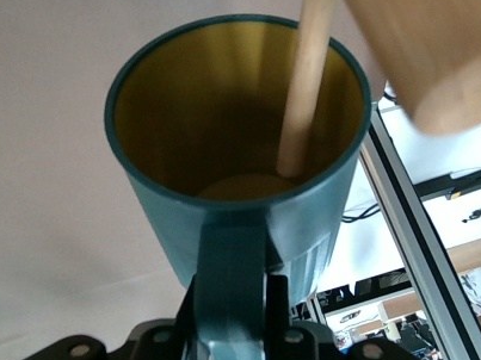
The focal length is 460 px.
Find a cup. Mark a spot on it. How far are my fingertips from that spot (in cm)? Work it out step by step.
Where the fingertips would meet: pixel (238, 318), depth ≈ 16.4 cm
Cup: pixel (196, 103), depth ≈ 18.8 cm
Forward = object depth - fingertip depth = 18.8 - 16.4 = 2.4 cm
Right of the fingertips ≈ -1.9 cm
Down from the fingertips ≈ -7.9 cm
Straight-line distance = √(forward² + right² + down²) = √(2.4² + (-1.9)² + (-7.9)²) = 8.5 cm
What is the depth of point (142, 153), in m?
0.169
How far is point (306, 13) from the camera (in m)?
0.120
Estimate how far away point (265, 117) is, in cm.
20.2
